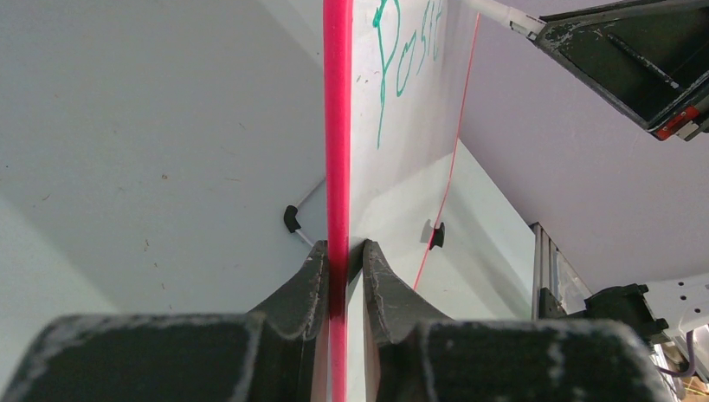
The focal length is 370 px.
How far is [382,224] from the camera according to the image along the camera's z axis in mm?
162

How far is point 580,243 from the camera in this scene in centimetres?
81.4

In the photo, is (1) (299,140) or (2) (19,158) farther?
(1) (299,140)

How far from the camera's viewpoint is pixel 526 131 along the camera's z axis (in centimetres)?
75.5

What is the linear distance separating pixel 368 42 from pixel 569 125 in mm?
754

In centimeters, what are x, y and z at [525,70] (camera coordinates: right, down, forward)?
(32.6, -24.9, 71.0)

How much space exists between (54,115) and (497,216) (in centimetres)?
65.3

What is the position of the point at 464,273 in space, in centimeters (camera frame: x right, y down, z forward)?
(15.1, 9.9, 51.1)

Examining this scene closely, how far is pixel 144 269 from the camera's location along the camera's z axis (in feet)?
0.776

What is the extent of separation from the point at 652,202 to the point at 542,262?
246 mm

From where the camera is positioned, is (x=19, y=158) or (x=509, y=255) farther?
(x=509, y=255)

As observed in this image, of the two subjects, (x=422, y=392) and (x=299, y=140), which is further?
(x=299, y=140)

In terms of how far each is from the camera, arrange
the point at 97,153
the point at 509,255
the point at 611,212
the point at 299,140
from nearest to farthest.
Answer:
1. the point at 97,153
2. the point at 299,140
3. the point at 509,255
4. the point at 611,212

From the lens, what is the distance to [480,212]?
25.57 inches

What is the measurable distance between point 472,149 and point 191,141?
640mm

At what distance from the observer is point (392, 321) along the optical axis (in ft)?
0.238

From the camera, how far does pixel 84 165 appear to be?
24.2 centimetres

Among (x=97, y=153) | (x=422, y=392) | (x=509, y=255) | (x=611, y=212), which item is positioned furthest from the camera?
(x=611, y=212)

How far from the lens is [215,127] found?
333mm

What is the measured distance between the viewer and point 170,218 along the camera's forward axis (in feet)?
0.868

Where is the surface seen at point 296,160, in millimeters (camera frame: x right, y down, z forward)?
(-60, -42, 386)

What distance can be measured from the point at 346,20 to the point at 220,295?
0.230 meters
